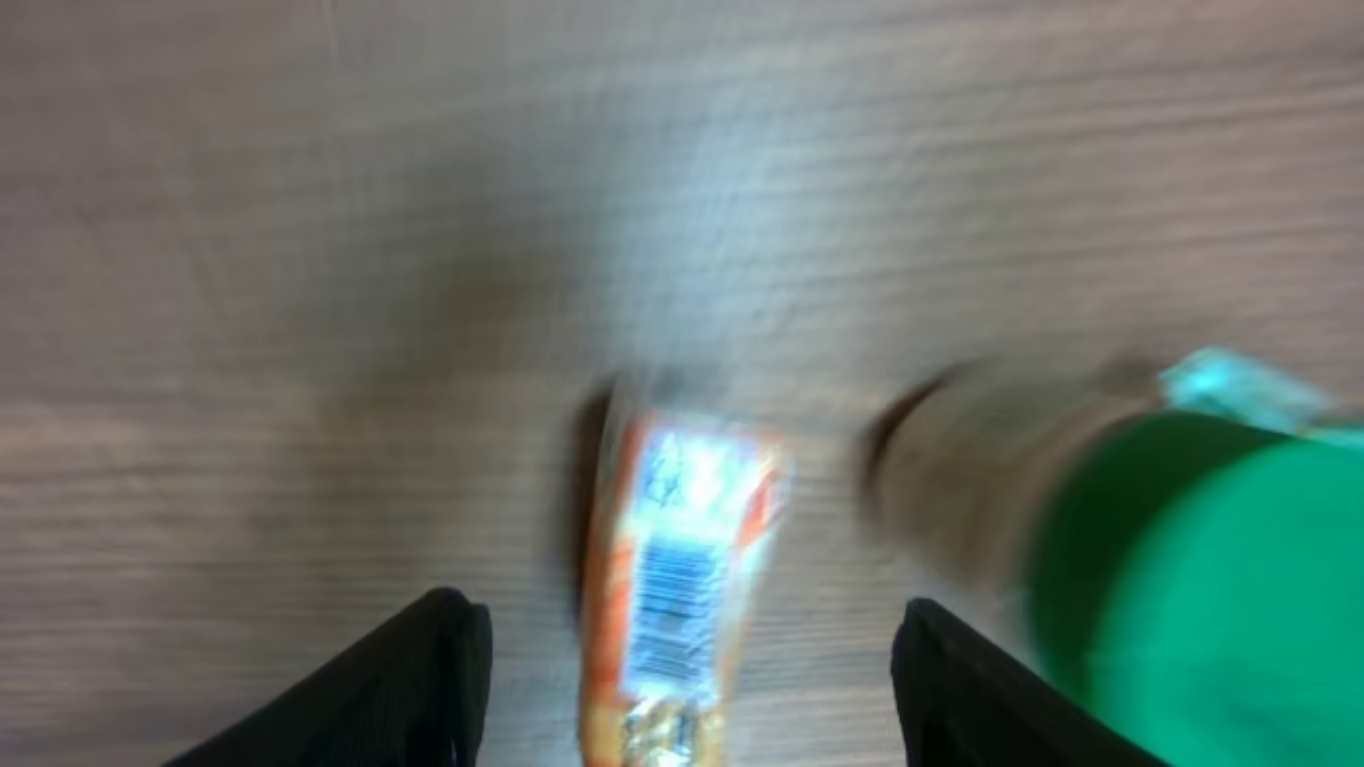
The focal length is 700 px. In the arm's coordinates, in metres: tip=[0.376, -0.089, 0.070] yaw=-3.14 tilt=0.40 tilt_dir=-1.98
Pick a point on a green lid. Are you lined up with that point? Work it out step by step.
Green lid: pixel (1196, 616)
Spot straight below the gripper: (656, 568)
Offset right in the image ≈ 0.074 m
Offset up in the image ≈ 0.001 m
Image right, in the arm's axes = (cos(yaw), sin(yaw)) = (cos(-3.14), sin(-3.14)) = (-1.000, -0.002)
Image up, in the arm's axes = (-sin(yaw), cos(yaw)) = (0.002, -1.000)
Move = offset right × image right + offset up × image up = 0.074 × (-1.000, -0.002) + 0.001 × (0.002, -1.000) = (-0.074, -0.001) m
Target = tip + move = (0.376, -0.089) + (-0.074, -0.001) = (0.302, -0.090) m
Length of the move = √((-0.074)² + (-0.001)²) = 0.074 m
Lined up (within 0.02 m)? 0.074 ≥ 0.02, so no
